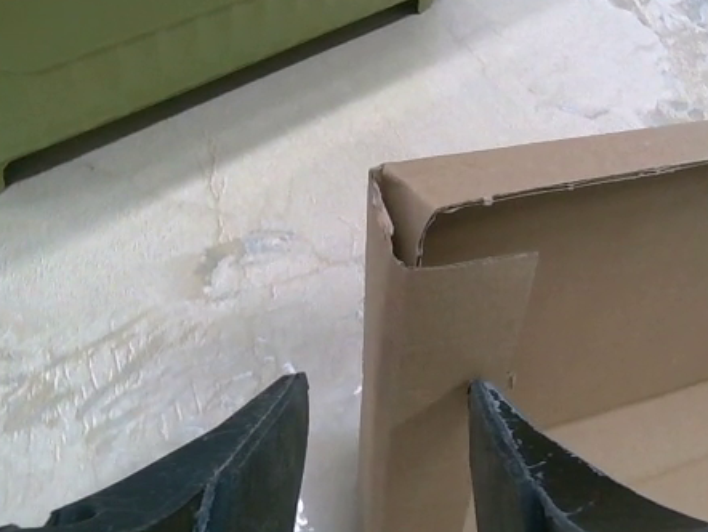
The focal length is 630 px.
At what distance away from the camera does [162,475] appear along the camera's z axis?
0.294 ft

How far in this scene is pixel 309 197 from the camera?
0.942 feet

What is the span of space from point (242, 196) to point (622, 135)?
0.573 ft

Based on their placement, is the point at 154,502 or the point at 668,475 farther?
the point at 668,475

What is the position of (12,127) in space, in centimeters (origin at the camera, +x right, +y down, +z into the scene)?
(-12.1, -4.9, 23.6)

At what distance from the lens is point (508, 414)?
114 millimetres

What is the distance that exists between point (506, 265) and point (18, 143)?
19.9 cm

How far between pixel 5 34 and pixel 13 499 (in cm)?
14.5

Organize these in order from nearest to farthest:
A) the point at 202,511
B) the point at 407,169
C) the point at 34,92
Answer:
the point at 202,511 → the point at 407,169 → the point at 34,92

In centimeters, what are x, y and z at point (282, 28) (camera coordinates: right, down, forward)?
(-3.1, -10.7, 29.0)

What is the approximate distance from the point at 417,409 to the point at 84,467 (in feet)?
0.421

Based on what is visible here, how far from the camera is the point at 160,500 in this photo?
80 millimetres

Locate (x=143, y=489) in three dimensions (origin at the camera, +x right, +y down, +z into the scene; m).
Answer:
(-0.028, 0.029, 0.084)

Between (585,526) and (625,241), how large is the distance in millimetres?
130

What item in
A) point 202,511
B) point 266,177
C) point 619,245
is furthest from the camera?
point 266,177

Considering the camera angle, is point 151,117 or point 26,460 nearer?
point 26,460

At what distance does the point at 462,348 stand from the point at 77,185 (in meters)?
0.200

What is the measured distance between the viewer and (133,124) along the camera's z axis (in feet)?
0.967

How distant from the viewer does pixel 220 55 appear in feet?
0.911

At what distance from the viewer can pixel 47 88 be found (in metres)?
0.233

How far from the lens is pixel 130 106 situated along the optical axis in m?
0.267

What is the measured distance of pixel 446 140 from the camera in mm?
318

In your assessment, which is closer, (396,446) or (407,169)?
(407,169)
